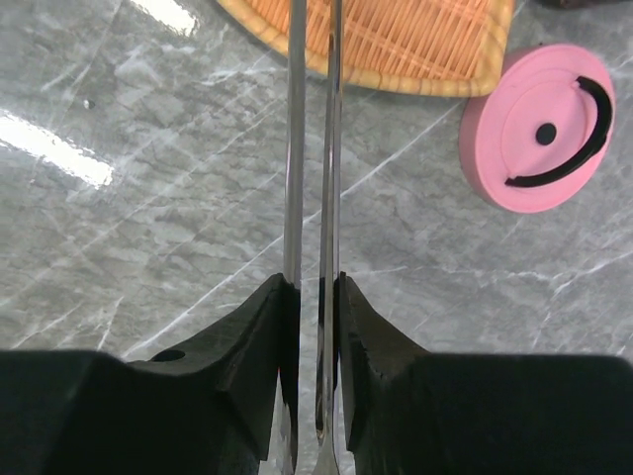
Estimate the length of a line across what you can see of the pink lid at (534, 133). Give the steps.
Real span ≈ 12.4 cm
Edge pixels: (481, 195), (599, 59)
Apparent span = √((599 - 481)² + (195 - 59)²) = 180 px
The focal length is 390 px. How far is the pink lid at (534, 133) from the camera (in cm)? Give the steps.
Distance = focal length × real span / apparent span = 390 × 12.4 / 180 = 26.9 cm
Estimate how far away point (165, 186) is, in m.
0.25
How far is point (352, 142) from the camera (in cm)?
27.0
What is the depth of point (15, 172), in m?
0.23
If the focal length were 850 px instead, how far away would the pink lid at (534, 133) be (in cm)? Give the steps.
Distance = focal length × real span / apparent span = 850 × 12.4 / 180 = 58.6 cm
